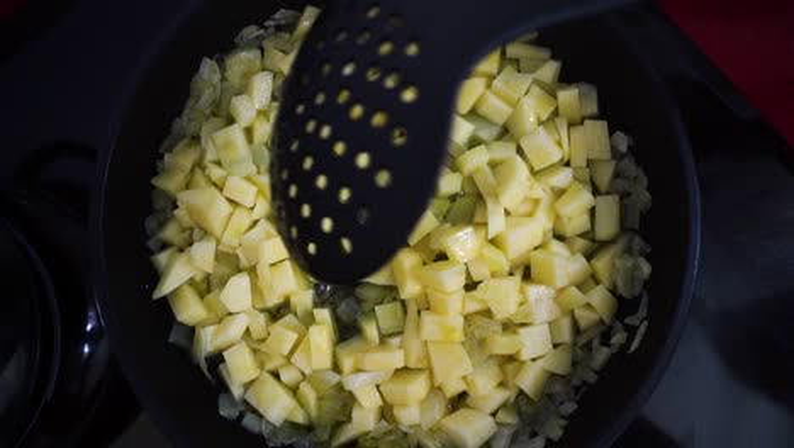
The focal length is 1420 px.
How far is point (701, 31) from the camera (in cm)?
64.3
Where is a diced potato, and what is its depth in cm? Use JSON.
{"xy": [206, 209], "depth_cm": 55.9}
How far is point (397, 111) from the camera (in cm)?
44.6
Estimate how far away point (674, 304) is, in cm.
52.3
